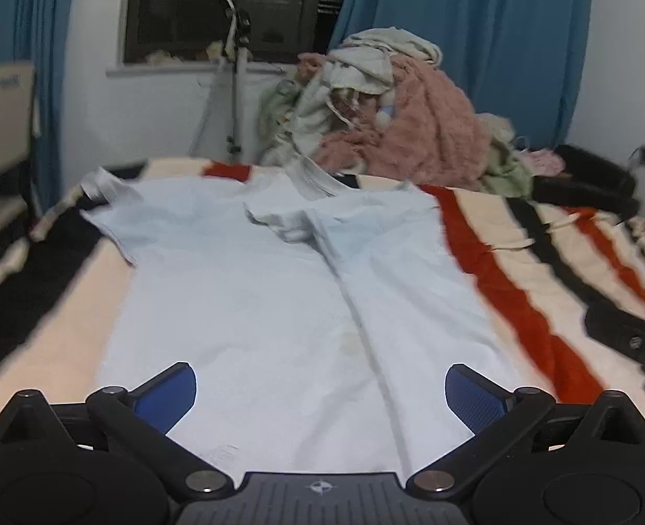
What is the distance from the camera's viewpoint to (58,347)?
276 mm

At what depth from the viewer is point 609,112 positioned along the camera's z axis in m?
1.52

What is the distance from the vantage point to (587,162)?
1.60 meters

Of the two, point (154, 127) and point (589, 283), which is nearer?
point (589, 283)

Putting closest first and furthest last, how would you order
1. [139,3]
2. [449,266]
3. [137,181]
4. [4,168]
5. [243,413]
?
[243,413] → [449,266] → [137,181] → [4,168] → [139,3]

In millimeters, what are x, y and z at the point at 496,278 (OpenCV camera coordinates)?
(248, 22, 519)

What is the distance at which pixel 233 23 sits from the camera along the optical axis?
1222 millimetres

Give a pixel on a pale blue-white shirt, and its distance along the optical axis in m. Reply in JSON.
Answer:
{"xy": [266, 307], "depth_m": 0.378}

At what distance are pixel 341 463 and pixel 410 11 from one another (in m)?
1.84

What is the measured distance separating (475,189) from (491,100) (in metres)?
0.75

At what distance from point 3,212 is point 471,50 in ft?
7.12

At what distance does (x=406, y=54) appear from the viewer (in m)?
1.28

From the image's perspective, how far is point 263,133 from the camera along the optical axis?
5.174ft

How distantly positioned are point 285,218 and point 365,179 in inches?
10.71

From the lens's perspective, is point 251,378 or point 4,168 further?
point 4,168

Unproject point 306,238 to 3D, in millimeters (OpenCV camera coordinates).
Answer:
(-21, -31, 523)

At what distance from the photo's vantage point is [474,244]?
59.6 cm

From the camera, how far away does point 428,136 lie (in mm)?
1199
